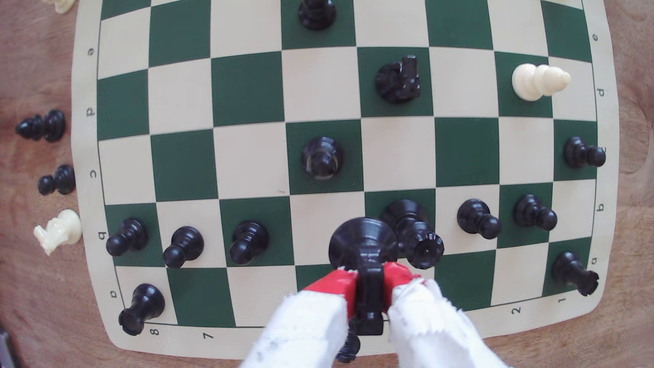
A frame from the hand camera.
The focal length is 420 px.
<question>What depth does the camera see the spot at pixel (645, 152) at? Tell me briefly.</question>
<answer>It's 21.7 centimeters away.</answer>
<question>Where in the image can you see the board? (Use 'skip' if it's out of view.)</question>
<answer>(247, 159)</answer>
